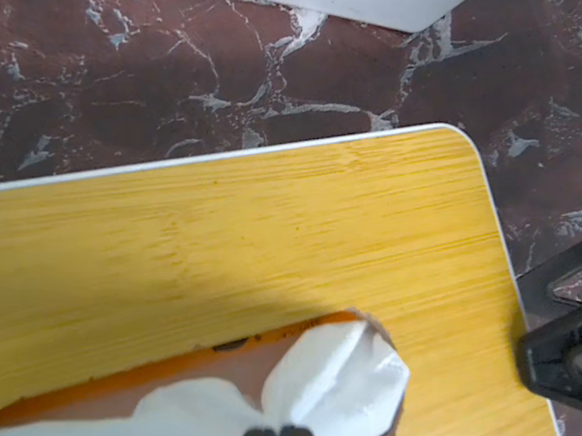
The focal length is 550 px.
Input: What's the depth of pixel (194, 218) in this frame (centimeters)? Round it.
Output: Close to 15 cm.
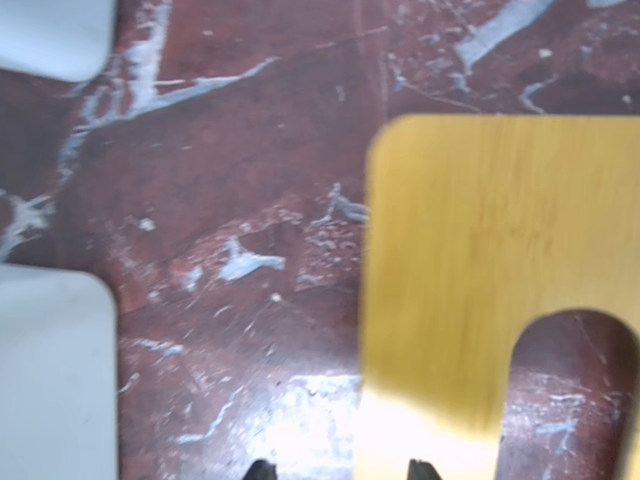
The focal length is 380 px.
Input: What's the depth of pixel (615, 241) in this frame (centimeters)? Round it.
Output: Close to 11 cm.
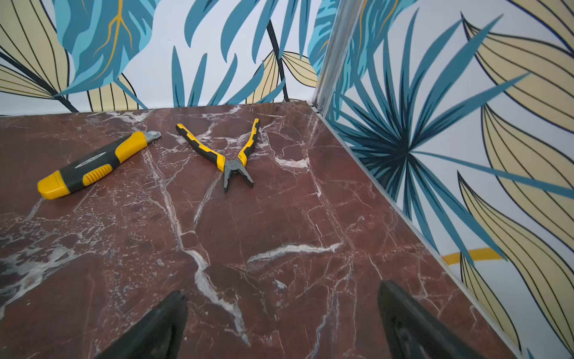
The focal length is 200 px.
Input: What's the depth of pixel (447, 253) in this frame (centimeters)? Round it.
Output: Close to 34 cm.
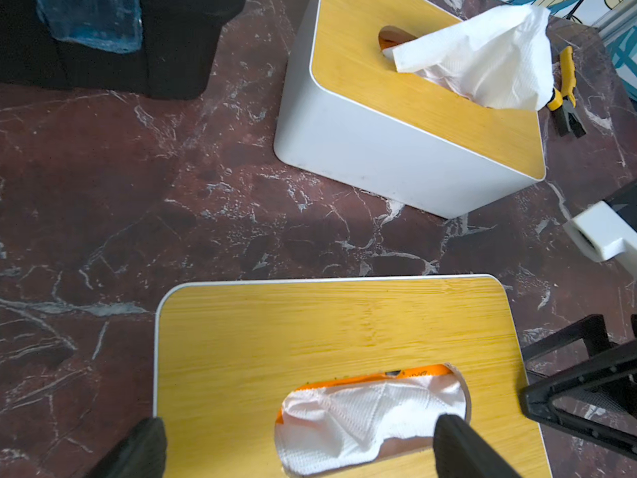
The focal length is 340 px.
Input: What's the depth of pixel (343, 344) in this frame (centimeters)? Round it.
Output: Close to 17 cm.
